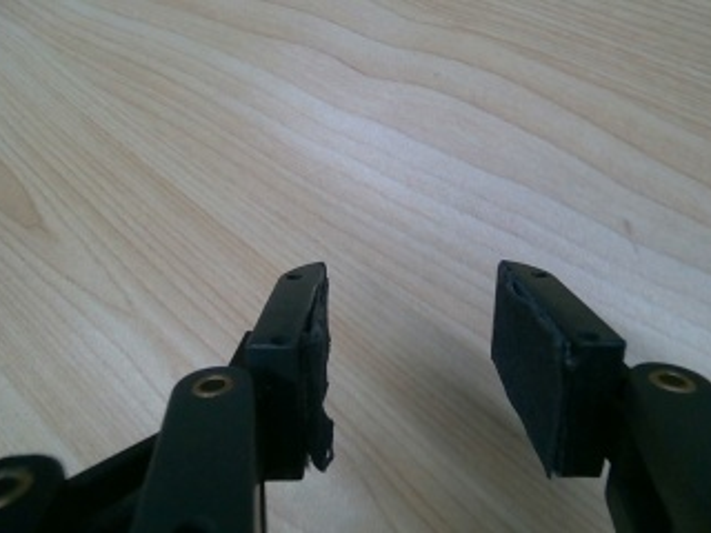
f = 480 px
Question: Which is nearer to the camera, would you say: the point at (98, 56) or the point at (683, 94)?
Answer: The point at (683, 94).

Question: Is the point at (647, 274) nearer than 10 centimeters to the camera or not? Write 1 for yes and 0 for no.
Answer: 0

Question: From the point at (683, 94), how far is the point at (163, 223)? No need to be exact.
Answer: 16 centimeters.

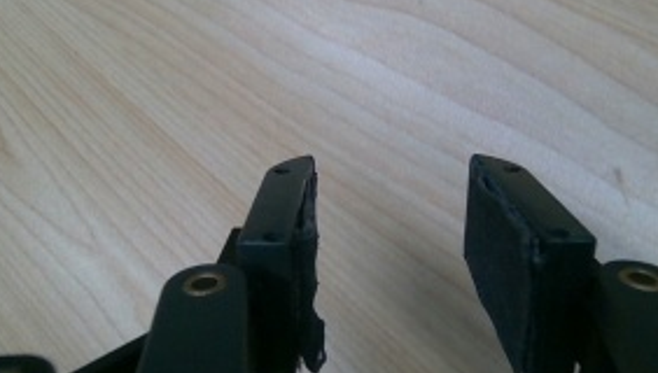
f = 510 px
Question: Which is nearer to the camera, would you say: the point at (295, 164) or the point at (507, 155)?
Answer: The point at (295, 164).

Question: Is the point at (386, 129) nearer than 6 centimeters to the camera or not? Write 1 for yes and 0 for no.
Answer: 0

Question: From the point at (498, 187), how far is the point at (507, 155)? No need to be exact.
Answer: 5 centimeters.

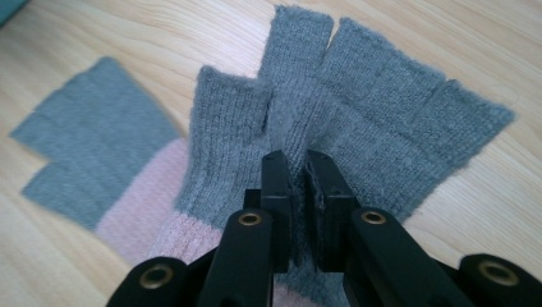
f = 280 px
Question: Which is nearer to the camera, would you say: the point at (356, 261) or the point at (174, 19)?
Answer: The point at (356, 261).

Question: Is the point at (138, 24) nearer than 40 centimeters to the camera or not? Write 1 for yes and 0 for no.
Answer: 1

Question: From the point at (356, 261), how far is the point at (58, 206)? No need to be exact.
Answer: 21 centimeters.

